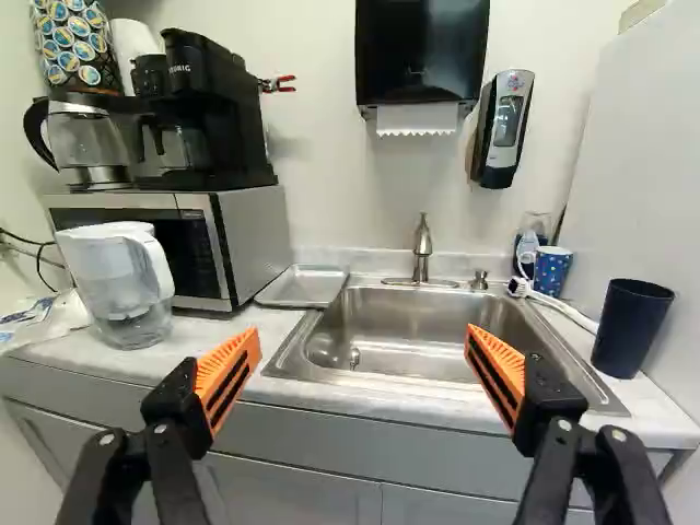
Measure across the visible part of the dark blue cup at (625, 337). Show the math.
Real span: about 18.2 cm
Opposite edges: (612, 377), (644, 281)
Span in pixels = sqrt((644 - 612)^2 + (377 - 281)^2) = 101 px
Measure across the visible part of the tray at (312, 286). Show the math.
Real span: about 23.6 cm
Opposite edges: (267, 286), (342, 286)
Span in pixels = 342 - 267 = 75 px
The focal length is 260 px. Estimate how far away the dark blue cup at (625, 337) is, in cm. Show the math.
Depth = focal length * real span / span in pixels = 260 * 18.2 / 101 = 46.9 cm
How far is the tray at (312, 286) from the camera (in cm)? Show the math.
Depth = focal length * real span / span in pixels = 260 * 23.6 / 75 = 81.8 cm
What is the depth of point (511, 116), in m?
0.688
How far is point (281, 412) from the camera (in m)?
0.475
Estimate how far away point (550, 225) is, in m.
0.805
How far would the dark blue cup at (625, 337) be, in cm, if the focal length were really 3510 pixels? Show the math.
Depth = focal length * real span / span in pixels = 3510 * 18.2 / 101 = 632.5 cm
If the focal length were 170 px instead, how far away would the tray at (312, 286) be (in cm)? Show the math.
Depth = focal length * real span / span in pixels = 170 * 23.6 / 75 = 53.5 cm
